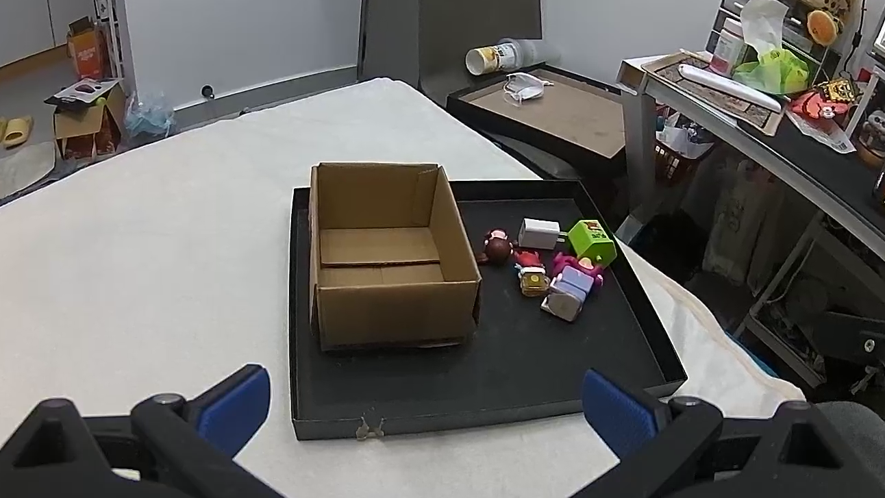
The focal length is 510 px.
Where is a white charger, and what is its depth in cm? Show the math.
Position in the image: (540, 234)
Edges: (517, 232), (560, 237)
Size in pixels = sqrt((560 - 517)**2 + (237 - 232)**2) = 43 px
True size ~ 5.7 cm
Depth = focal length * true size / size in pixels = 510 * 5.7 / 43 = 67.6 cm
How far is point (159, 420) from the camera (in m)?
0.081
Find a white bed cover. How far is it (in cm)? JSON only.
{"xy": [92, 272], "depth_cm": 54.0}
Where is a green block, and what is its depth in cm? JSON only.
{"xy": [593, 241], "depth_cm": 60.4}
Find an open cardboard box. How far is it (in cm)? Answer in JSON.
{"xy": [390, 265], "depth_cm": 59.2}
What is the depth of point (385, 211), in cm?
61.9
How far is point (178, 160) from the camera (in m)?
0.731
